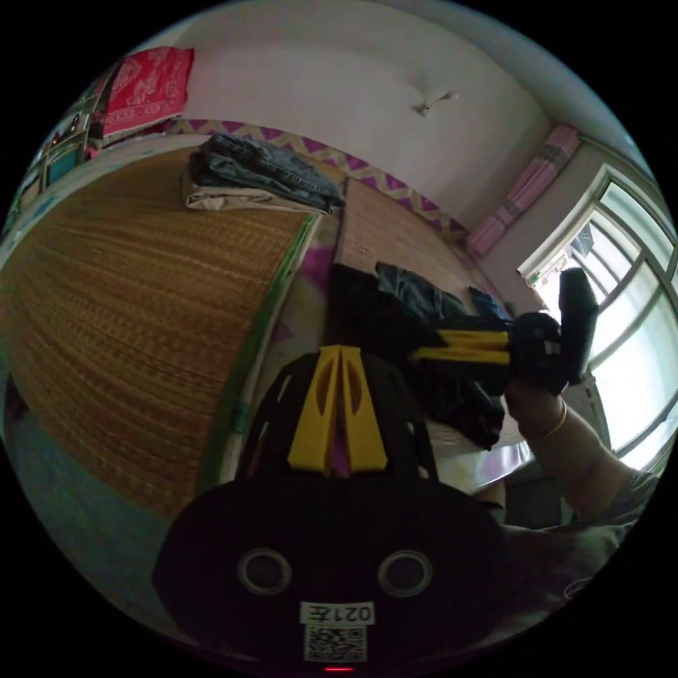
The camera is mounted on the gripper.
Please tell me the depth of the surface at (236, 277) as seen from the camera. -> 30.3 cm
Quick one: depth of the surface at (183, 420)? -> 16.8 cm
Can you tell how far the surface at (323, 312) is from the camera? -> 39.0 cm
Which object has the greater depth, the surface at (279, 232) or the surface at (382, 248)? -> the surface at (382, 248)
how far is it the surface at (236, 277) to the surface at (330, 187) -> 48.7 cm
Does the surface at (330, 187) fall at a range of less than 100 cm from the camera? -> yes
